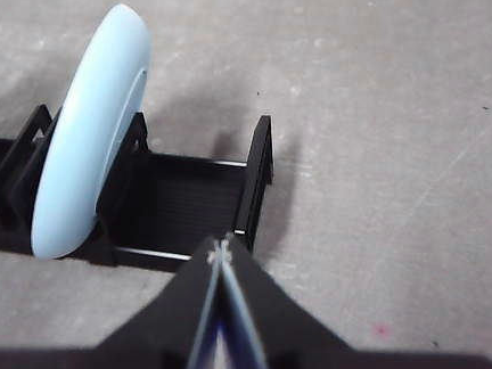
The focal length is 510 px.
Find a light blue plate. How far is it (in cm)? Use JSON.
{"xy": [104, 96], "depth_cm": 31.1}
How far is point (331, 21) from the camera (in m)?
0.63
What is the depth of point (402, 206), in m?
0.44
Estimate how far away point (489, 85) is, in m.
0.53
